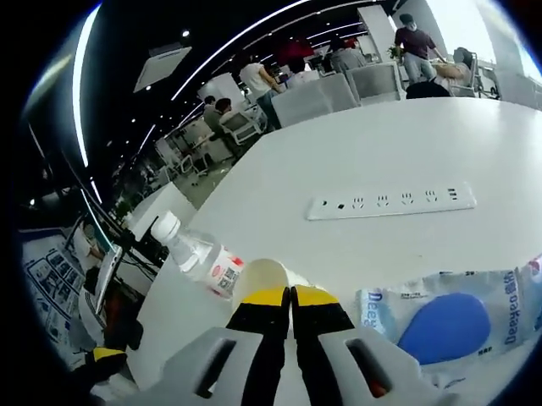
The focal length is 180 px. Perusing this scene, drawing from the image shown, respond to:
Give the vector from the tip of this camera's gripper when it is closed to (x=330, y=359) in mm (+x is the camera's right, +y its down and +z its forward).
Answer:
(4, -4, -84)

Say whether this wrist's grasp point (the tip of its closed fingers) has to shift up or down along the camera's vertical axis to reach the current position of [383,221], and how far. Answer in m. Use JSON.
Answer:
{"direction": "up", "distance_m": 0.035}

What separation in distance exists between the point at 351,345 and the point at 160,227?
17.7 cm

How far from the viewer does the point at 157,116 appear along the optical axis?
13.306 feet

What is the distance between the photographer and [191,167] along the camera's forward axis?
424.2 cm

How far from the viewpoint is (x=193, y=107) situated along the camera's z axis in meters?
4.638

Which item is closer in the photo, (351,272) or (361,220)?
(351,272)

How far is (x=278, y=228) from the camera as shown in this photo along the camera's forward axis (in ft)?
1.122

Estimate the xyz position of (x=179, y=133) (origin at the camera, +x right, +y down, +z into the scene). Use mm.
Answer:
(-3302, -2297, 4492)

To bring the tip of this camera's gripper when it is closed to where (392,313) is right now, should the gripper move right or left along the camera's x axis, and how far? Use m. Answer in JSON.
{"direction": "right", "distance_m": 0.100}

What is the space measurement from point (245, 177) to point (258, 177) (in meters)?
0.079

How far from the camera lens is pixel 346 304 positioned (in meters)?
0.184

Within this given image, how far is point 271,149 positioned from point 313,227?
0.505 meters

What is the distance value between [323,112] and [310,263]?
90.3 cm

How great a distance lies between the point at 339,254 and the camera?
0.795ft

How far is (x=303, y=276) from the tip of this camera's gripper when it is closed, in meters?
0.125

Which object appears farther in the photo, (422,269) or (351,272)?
(351,272)

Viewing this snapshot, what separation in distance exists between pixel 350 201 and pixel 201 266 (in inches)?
10.01

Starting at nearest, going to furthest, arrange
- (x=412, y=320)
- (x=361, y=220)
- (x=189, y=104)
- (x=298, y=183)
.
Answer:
1. (x=412, y=320)
2. (x=361, y=220)
3. (x=298, y=183)
4. (x=189, y=104)

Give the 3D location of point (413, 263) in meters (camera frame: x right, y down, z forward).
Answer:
(0.159, 0.070, 0.175)

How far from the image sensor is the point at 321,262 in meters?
0.247

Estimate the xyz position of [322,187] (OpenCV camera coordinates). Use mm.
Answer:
(76, -42, 370)

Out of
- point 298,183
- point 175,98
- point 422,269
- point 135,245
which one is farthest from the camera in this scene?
point 175,98

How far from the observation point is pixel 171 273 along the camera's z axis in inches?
16.09

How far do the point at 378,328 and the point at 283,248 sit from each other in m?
0.201

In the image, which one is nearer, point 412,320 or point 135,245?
point 412,320

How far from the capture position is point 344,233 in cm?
26.3
